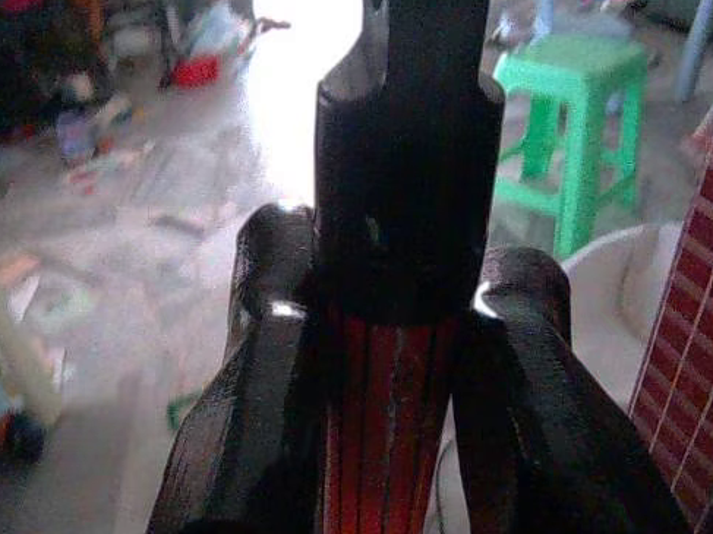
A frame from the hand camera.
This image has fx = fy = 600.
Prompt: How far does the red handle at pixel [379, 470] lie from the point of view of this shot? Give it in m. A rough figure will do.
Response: 0.10 m

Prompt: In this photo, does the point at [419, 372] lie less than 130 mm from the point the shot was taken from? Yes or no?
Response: Yes

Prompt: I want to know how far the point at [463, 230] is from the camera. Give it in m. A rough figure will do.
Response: 0.07 m

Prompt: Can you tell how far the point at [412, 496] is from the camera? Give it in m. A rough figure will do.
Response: 0.10 m

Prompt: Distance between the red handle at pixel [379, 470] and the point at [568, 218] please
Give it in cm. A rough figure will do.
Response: 131 cm

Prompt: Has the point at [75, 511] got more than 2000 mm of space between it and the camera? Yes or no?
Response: No

